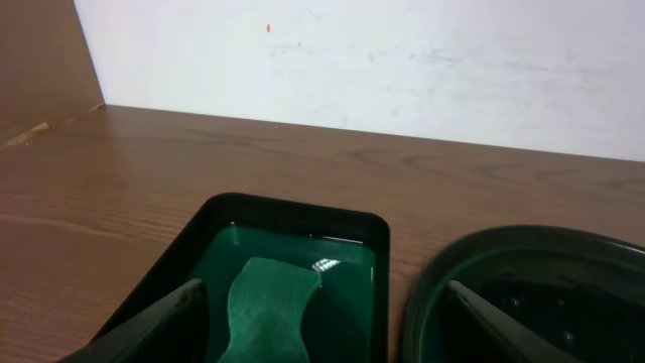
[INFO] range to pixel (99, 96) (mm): 638
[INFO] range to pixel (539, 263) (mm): 334
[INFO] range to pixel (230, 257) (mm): 325
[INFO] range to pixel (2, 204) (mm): 382
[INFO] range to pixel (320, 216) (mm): 344
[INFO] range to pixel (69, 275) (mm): 300
